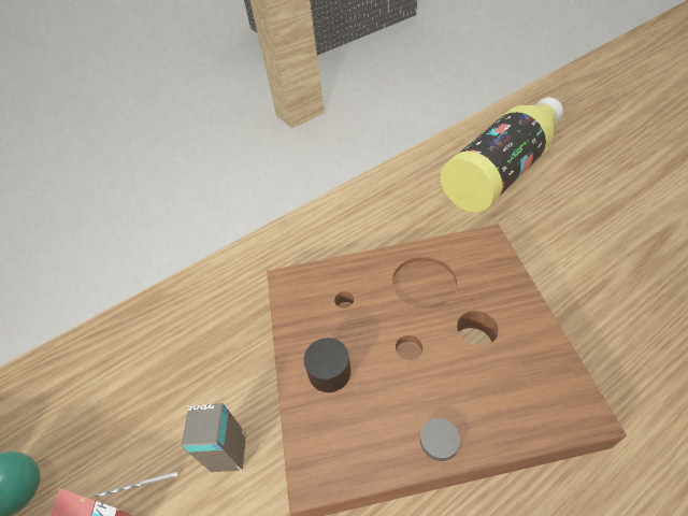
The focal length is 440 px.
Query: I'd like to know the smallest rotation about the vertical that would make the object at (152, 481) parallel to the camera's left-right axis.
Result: 13°
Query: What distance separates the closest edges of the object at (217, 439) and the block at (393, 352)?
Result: 0.029m
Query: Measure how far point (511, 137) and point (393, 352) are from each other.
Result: 0.241m
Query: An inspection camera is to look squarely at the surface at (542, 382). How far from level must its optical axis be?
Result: 90°
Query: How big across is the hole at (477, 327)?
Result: 0.029m
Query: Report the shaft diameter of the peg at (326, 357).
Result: 0.030m
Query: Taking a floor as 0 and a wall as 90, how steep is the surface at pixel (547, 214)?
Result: 0°
